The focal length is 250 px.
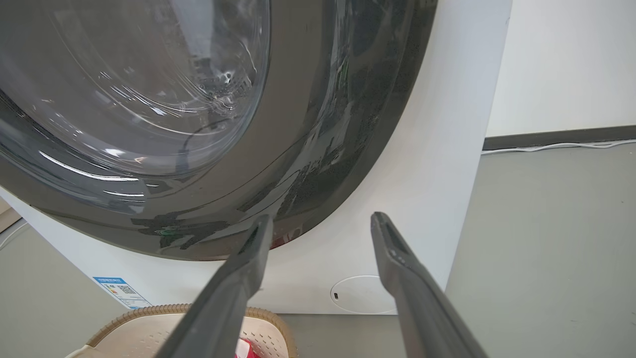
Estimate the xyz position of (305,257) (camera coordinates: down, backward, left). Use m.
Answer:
(0.101, -0.317, 0.016)

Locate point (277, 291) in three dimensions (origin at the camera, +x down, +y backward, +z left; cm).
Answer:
(17.1, -37.6, 6.2)

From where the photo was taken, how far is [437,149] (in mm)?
201

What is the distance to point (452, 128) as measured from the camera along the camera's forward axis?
189 mm

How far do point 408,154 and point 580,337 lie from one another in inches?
16.35

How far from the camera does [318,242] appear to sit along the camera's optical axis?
29.5 cm

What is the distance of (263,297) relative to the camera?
1.295 feet

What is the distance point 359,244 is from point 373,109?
18.2 centimetres

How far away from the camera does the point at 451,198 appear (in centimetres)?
23.2

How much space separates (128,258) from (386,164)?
1.260 ft

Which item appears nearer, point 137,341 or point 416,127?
point 416,127

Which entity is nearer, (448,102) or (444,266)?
(448,102)

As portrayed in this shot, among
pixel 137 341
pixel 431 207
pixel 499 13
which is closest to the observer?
pixel 499 13

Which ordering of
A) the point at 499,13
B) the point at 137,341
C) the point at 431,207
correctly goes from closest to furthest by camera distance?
1. the point at 499,13
2. the point at 431,207
3. the point at 137,341

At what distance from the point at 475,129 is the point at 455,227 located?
0.12 m

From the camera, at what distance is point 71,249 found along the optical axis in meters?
0.36

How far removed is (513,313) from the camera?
14.67 inches

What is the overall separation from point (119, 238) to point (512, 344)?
53.0 centimetres

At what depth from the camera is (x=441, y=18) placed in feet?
0.48

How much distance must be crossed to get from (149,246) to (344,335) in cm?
30.5

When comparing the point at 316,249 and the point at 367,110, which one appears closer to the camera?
the point at 367,110

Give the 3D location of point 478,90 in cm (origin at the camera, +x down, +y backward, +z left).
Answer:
(-6.2, -16.8, -11.1)

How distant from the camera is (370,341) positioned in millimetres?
370
